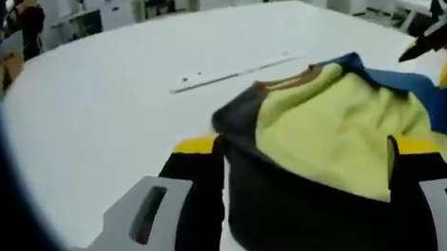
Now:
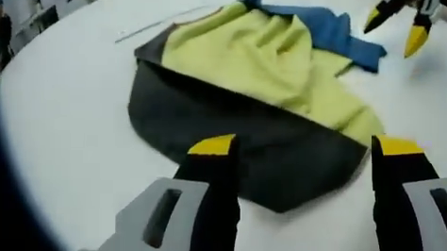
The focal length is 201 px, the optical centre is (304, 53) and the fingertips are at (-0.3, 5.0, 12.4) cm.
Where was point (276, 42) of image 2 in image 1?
[393, 124]
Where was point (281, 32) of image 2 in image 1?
[394, 110]
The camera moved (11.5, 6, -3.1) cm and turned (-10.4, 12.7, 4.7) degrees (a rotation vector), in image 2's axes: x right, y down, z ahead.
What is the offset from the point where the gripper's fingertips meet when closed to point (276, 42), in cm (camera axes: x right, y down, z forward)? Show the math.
Same point in image 1: (393, 124)
Lens distortion: too large to triangulate
Depth ~ 31.2 cm
Right of the camera = (x - centre x) * depth / focal length = (276 - 304) * 31.2 / 201 = -4.3 cm
Down from the camera = (y - centre y) * depth / focal length = (42 - 53) * 31.2 / 201 = -1.7 cm
Offset = (right, down, depth) - fingertips = (-4.3, -1.7, 31.2) - (-0.3, 5.0, 12.4) = (-4.0, -6.7, 18.8) cm
Between the fingers? no
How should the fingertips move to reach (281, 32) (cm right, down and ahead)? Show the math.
Same point in image 1: (394, 110)
Lens distortion: too large to triangulate
Depth ~ 33.6 cm
Right of the camera = (x - centre x) * depth / focal length = (281 - 304) * 33.6 / 201 = -3.8 cm
Down from the camera = (y - centre y) * depth / focal length = (32 - 53) * 33.6 / 201 = -3.5 cm
Offset = (right, down, depth) - fingertips = (-3.8, -3.5, 33.6) - (-0.3, 5.0, 12.4) = (-3.5, -8.5, 21.2) cm
Between the fingers? no
